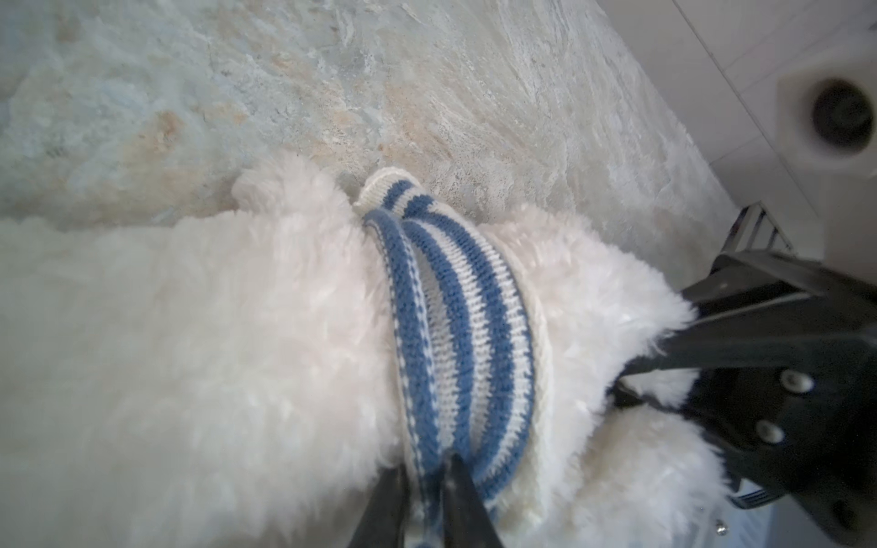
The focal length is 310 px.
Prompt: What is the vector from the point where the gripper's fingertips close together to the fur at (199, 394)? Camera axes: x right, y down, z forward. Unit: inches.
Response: [-1.9, -1.2, -1.0]

